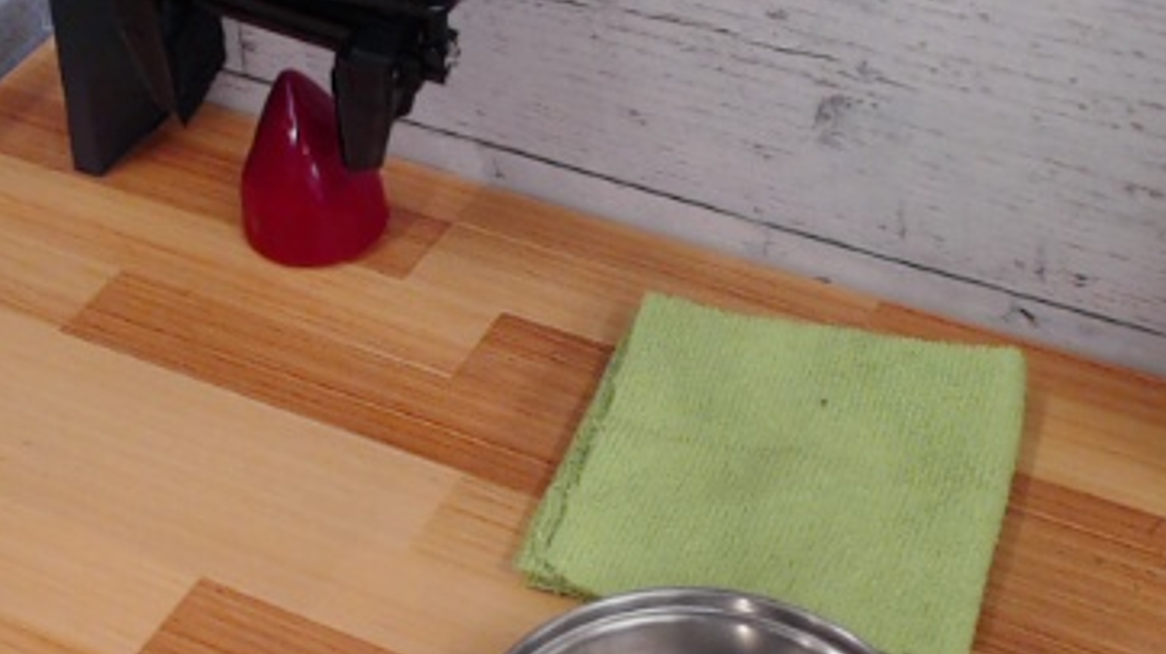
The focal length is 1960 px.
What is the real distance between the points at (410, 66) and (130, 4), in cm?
7.4
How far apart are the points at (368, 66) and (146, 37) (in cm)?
6.6
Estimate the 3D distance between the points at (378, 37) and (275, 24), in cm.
3.2
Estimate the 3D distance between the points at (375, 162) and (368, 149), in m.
0.007
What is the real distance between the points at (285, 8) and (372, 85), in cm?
3.1
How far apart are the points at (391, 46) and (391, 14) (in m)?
0.008
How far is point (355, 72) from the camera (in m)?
0.486
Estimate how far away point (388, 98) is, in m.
0.492
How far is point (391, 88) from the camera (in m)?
0.491
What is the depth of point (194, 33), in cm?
52.5
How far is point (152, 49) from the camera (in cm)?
51.2
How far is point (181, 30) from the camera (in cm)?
51.6
